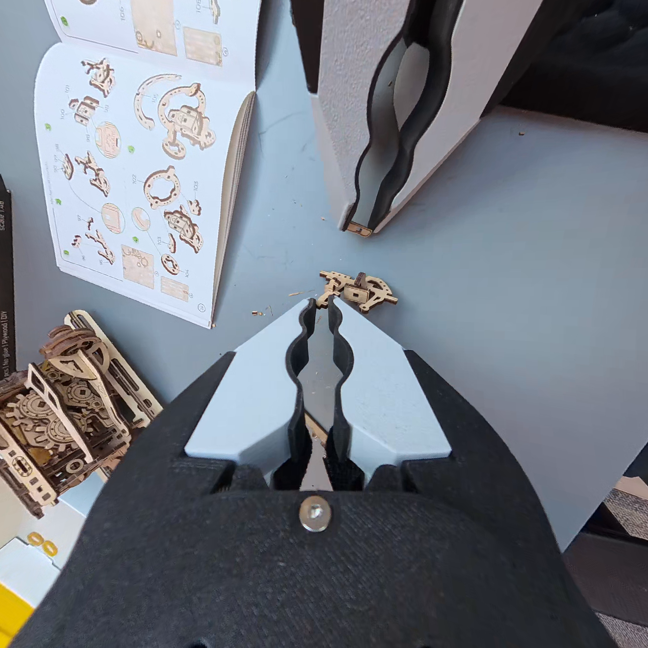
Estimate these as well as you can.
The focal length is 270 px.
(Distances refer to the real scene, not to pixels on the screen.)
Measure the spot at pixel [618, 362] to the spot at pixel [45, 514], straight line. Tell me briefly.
That's roughly 21.1 inches.

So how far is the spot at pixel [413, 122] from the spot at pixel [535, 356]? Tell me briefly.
Straight line: 5.6 inches.

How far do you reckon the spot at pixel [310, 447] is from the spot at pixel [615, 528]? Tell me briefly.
They're about 16.2 inches apart.

